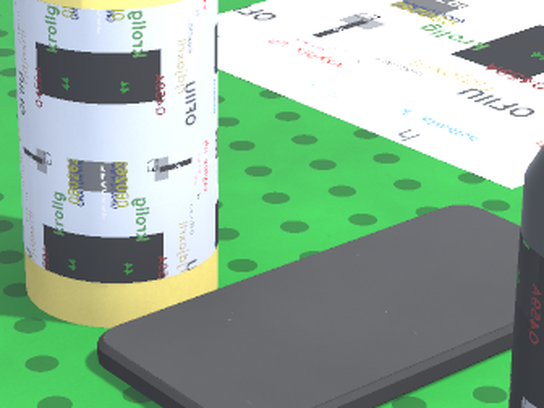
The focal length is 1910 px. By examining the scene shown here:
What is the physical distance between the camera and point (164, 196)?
56.4cm

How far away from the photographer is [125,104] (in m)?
0.548

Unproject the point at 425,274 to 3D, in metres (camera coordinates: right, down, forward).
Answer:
(0.047, 0.022, 0.594)

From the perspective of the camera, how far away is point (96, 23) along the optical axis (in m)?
0.537

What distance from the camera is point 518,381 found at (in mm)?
470

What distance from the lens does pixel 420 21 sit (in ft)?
2.738

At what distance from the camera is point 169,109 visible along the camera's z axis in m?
0.553

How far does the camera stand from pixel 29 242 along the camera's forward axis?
0.583 meters

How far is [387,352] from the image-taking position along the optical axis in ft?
1.800

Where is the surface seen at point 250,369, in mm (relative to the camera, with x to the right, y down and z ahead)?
(-6, 47, 539)

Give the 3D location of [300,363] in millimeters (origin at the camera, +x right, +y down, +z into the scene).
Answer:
(8, 45, 542)

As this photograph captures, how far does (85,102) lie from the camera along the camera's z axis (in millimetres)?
548
